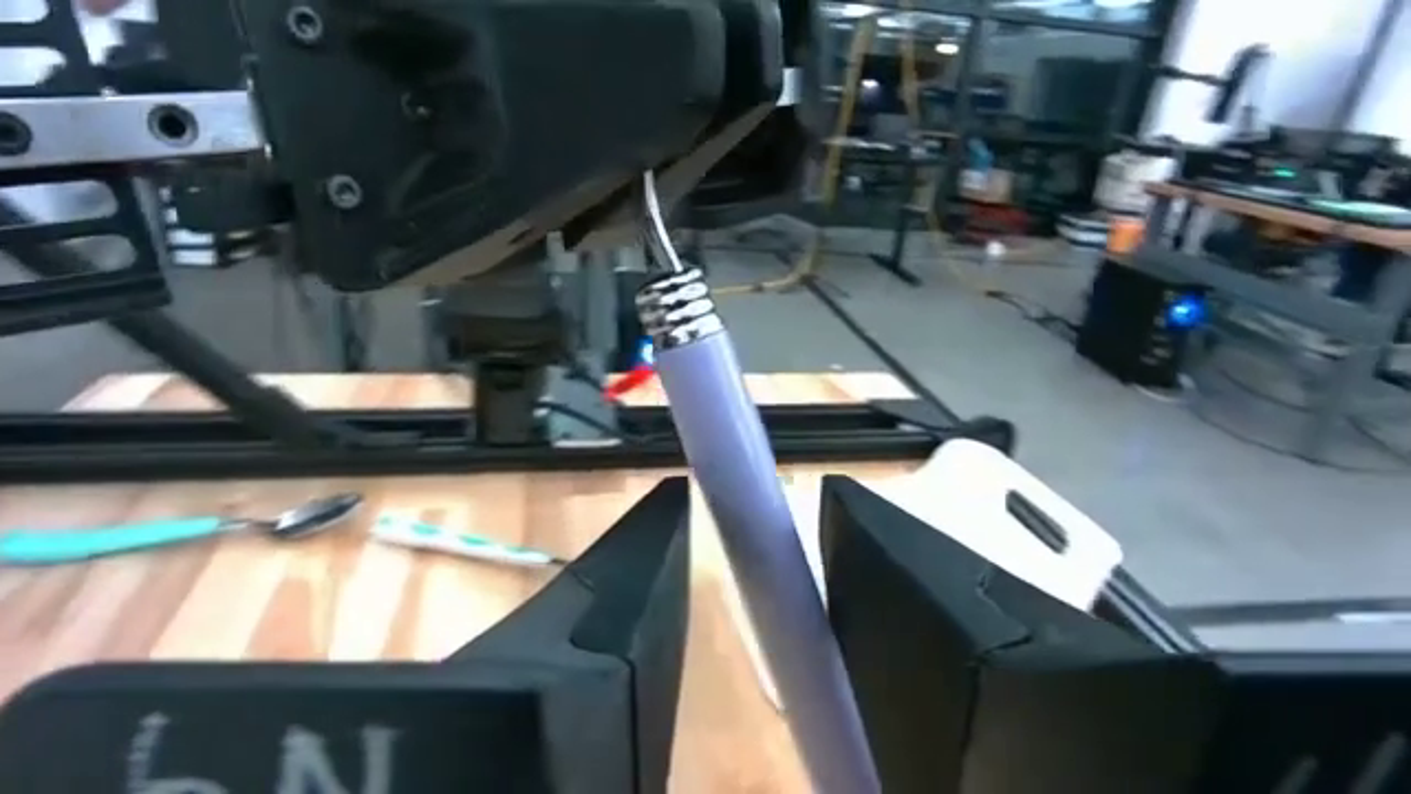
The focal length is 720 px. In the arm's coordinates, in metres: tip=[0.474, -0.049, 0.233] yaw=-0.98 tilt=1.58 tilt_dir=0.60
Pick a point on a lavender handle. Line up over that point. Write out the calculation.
Lavender handle: pixel (744, 506)
Where the gripper would land: (774, 514)
Gap right in the image ≈ -0.005 m
Gap up in the image ≈ -0.006 m
Image right, in the arm's axes = (cos(yaw), sin(yaw)) = (cos(-0.98), sin(-0.98)) = (0.557, -0.830)
Image up, in the arm's axes = (-sin(yaw), cos(yaw)) = (0.830, 0.557)
Move = gap right × image right + gap up × image up = -0.005 × (0.557, -0.830) + (-0.006) × (0.830, 0.557) = (-0.008, 0.001) m
New position = tip + move = (0.474, -0.049) + (-0.008, 0.001) = (0.466, -0.048) m
Length of the move = √((-0.008)² + 0.001²) = 0.008 m
Lined up before the move (within 0.02 m)? 0.008 < 0.02, so yes
